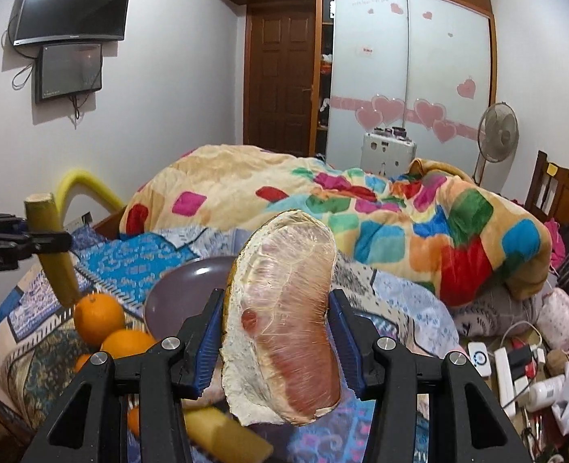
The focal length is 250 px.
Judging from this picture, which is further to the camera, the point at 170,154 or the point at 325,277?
the point at 170,154

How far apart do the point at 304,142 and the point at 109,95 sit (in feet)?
6.360

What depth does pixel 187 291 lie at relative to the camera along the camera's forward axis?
309 millimetres

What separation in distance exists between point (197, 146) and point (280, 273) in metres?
2.262

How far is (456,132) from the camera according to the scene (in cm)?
155.9

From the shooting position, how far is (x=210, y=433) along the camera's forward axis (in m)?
0.135

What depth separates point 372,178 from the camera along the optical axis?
1.034 metres

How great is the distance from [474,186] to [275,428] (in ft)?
2.396

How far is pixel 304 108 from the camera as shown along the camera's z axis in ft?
7.803

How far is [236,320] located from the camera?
3.73 inches

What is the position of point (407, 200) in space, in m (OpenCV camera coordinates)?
(0.478, -0.123, 0.890)

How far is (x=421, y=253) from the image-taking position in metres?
0.494

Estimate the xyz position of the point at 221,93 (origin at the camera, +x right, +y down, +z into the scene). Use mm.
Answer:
(-634, -1423, 2246)

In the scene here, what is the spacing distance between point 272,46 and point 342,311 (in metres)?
2.864

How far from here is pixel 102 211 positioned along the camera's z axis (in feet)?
3.991

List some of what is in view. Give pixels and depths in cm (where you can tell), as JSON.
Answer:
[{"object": "power strip", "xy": [506, 376]}, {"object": "wrapped pomelo wedge", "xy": [283, 331], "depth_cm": 9.4}]

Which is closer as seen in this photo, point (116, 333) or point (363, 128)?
point (116, 333)

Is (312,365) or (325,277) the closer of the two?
(312,365)
